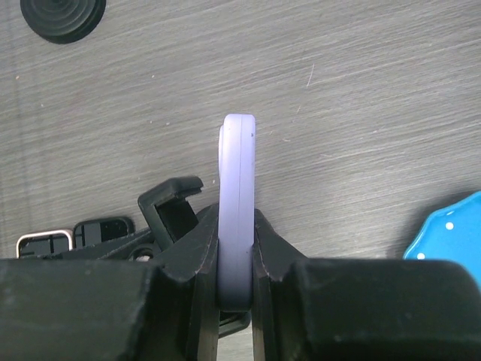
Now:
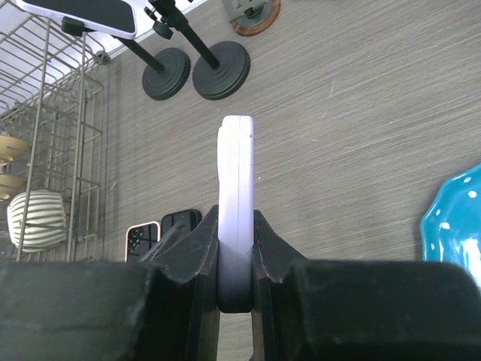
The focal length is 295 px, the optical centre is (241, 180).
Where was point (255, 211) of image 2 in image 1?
on the gripper
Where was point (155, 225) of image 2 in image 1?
[62, 235]
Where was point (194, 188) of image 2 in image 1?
[120, 186]
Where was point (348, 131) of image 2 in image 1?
[327, 134]
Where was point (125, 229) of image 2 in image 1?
[12, 237]
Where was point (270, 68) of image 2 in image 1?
[229, 28]
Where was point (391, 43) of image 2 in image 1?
[384, 30]
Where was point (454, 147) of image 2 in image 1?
[435, 170]
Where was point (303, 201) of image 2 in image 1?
[269, 216]
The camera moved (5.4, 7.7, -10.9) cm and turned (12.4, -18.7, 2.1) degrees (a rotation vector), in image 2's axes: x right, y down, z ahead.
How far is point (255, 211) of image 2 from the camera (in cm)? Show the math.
Same point in image 1: it moves with the camera, so can't triangulate
Depth: about 13.6 cm
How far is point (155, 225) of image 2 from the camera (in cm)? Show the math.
Same point in image 1: (62, 235)
Lens distortion: small
Without the rotation = (62, 235) rotated by (-12.4, 18.7, -2.1) degrees = (172, 298)
Shift in y = 298 - 225 = 73 px
Pixels from centre = 298 - 180 = 118 px
Depth = (focal length * move down - pixels from centre * move ahead) / shift = (295 * 7.7 - 118 * (-10.9)) / 73 = (2271.5 - (-1286.2)) / 73 = 3557.7 / 73 = 48.7 cm
